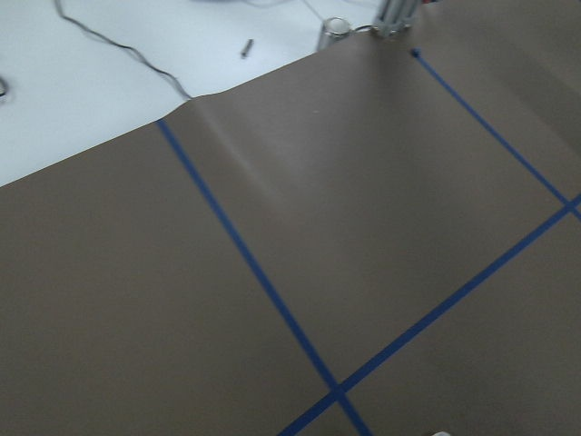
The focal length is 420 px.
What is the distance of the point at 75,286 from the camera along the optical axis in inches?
17.60

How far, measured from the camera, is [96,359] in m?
0.42

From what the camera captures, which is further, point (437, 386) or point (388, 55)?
point (388, 55)

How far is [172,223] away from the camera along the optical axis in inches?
19.34

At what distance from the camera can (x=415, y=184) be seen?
55.7 centimetres

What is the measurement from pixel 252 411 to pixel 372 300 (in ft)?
0.57

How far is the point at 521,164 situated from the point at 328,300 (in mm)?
350

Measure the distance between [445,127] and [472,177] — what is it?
86 mm

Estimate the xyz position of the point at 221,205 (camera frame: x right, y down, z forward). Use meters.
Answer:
(-0.084, -0.018, 0.510)

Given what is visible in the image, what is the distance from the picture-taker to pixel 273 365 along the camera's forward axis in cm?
43.5

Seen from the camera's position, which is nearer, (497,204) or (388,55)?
(497,204)

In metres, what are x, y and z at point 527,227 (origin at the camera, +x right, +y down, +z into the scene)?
(0.308, 0.009, 0.548)

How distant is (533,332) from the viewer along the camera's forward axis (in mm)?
484

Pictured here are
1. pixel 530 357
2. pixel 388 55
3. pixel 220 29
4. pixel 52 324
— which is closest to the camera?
pixel 52 324

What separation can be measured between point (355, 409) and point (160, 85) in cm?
58.4

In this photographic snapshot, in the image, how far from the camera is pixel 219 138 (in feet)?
1.81

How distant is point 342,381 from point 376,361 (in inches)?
1.70

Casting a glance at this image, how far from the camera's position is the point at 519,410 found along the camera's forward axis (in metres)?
0.44

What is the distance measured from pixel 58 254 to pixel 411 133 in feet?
1.55

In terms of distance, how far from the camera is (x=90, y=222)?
48.1 centimetres

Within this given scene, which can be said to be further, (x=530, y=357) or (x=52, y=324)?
(x=530, y=357)

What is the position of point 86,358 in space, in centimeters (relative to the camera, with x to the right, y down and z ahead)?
(-20.2, 13.7, 41.7)

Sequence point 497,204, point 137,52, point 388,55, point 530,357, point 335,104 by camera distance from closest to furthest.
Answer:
point 530,357, point 497,204, point 335,104, point 388,55, point 137,52
